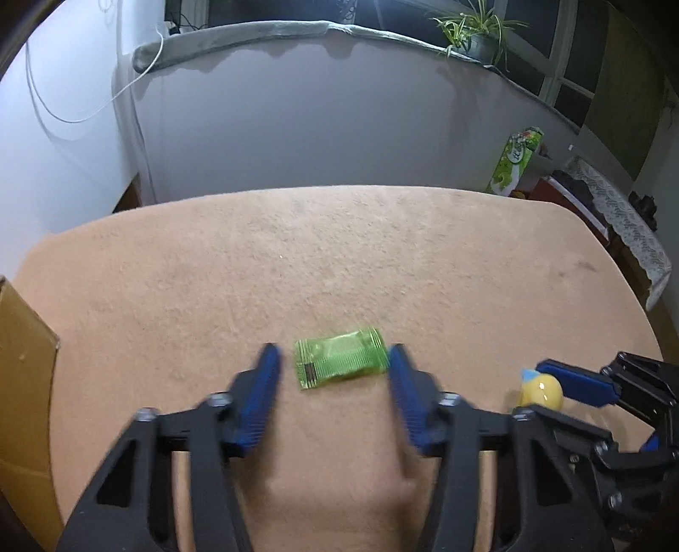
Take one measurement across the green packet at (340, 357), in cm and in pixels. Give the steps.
Physical size ≈ 2.3 cm
Edges: (336, 335), (344, 380)
Apparent size = √((344 - 336)² + (380 - 335)²) = 46 px
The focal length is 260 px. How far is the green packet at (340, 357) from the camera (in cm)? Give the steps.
Depth = focal length · physical size / apparent size = 260 · 2.3 / 46 = 13.0 cm
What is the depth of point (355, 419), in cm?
10.9
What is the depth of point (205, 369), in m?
0.12
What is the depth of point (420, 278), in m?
0.17
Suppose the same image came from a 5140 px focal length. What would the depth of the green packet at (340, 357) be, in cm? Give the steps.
Depth = focal length · physical size / apparent size = 5140 · 2.3 / 46 = 257.0 cm
